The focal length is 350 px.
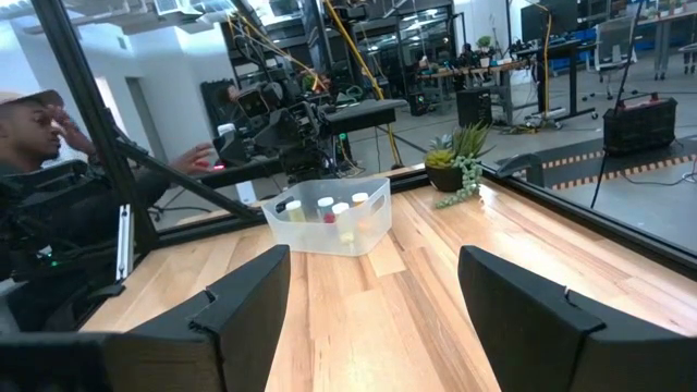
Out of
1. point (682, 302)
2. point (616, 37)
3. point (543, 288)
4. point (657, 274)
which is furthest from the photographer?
point (616, 37)

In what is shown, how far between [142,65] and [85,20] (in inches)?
26.76

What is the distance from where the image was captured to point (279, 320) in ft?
0.302

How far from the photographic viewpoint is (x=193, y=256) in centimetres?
65.7

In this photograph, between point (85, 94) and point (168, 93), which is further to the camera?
point (168, 93)

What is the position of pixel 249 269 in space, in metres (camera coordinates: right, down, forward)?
(-0.023, 0.017, 0.085)

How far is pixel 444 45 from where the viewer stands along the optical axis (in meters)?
4.725

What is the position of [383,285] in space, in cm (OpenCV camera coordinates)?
(4.8, 11.3, 44.8)

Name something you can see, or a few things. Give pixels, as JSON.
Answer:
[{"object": "person", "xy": [45, 120]}]

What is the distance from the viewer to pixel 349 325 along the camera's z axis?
389 mm

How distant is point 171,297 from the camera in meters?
0.528

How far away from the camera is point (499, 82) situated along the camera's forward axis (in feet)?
13.981

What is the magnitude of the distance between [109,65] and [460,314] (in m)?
5.001

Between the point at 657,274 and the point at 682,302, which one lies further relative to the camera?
the point at 657,274

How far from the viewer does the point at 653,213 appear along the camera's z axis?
2.047 metres

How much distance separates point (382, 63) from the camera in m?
4.647

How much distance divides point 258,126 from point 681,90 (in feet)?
16.248

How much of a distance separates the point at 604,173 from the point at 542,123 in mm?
1389
